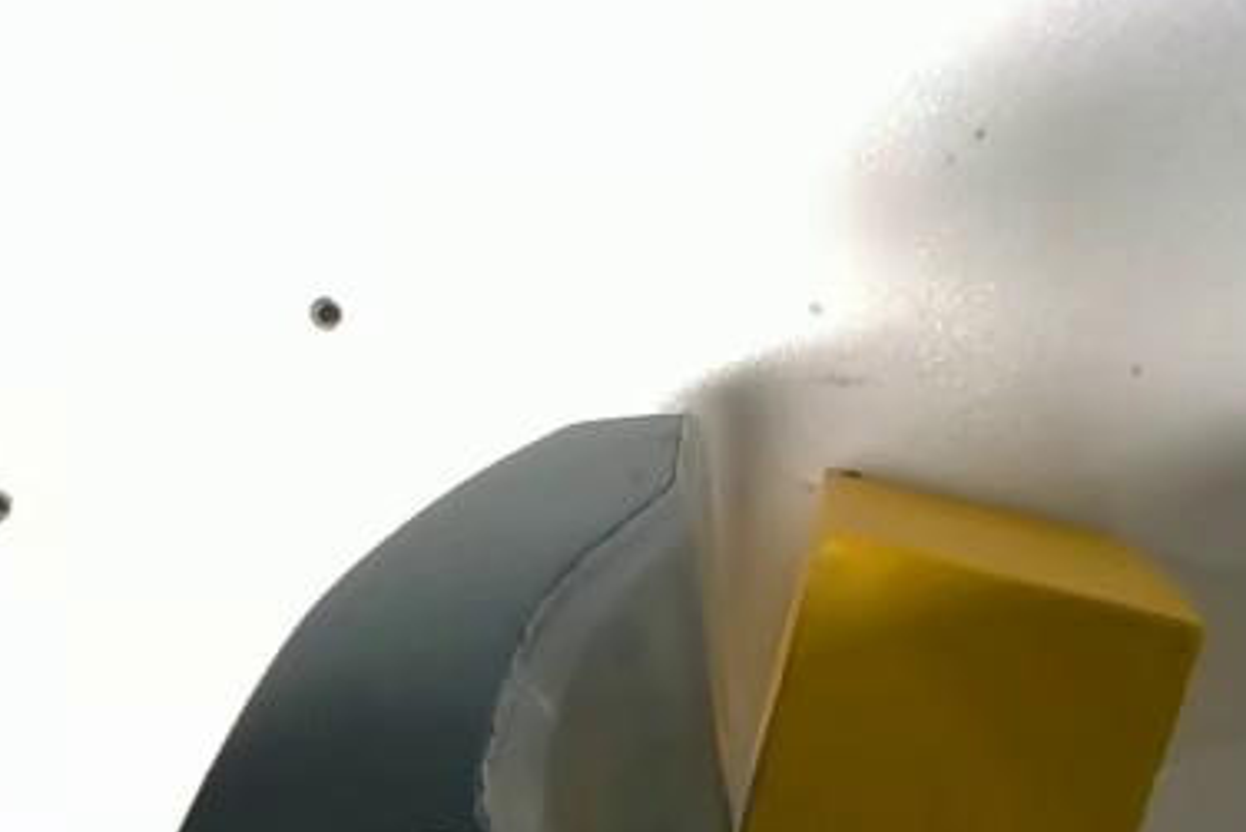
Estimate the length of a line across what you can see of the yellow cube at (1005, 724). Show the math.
Actual size: about 4.0 cm
Opposite edges: (780, 668), (1159, 763)
Size in the image = sqrt((1159 - 780)^2 + (763 - 668)^2) = 391 px
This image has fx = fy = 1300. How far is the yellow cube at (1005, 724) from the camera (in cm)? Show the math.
Distance = focal length * actual size / size in the image = 1300 * 4.0 / 391 = 13.3 cm
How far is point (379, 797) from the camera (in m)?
0.08
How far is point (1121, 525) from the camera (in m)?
0.17
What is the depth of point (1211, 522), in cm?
16.7
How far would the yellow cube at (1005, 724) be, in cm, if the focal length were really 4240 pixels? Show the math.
Distance = focal length * actual size / size in the image = 4240 * 4.0 / 391 = 43.4 cm
